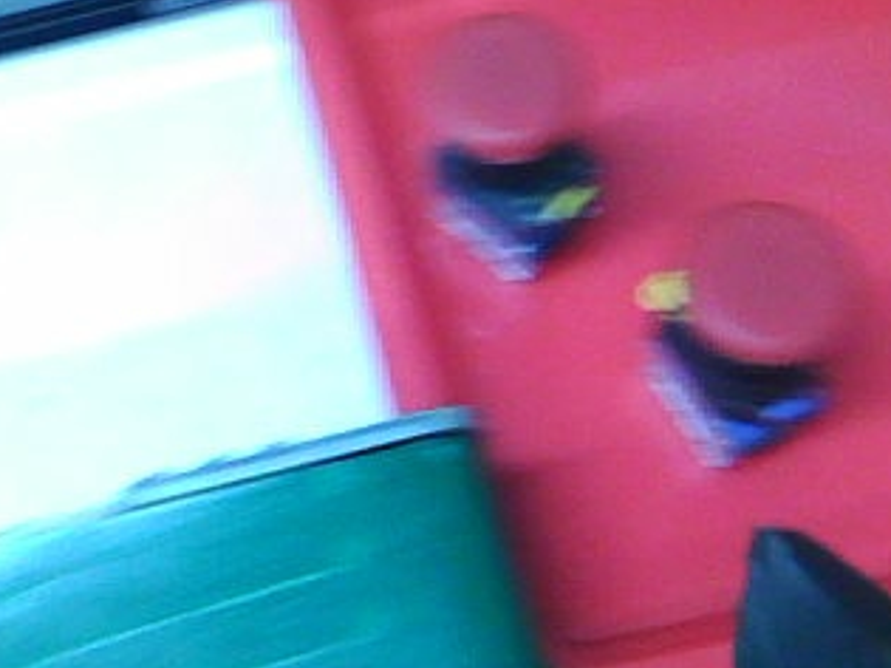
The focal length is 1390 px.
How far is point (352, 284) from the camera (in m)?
0.396
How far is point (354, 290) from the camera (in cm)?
39.5
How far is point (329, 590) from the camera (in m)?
0.291
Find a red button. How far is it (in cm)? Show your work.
Location: (776, 281)
Edge pixels: (691, 284), (858, 284)
Apparent size = 858 - 691 = 167 px
Physical size: about 3.5 cm
Depth = focal length * physical size / apparent size = 1390 * 3.5 / 167 = 29.1 cm
